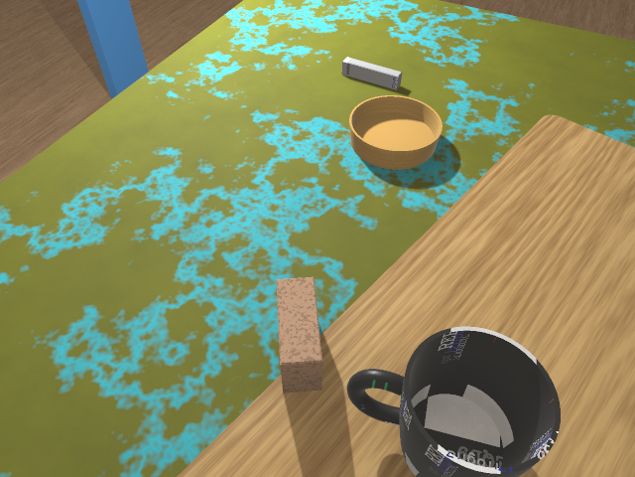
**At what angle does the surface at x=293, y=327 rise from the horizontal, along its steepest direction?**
0°

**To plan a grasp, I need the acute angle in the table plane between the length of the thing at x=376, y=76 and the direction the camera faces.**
62°

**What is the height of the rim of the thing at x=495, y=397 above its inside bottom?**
6.5cm

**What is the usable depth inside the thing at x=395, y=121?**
1.7cm

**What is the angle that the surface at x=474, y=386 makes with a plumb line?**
8°

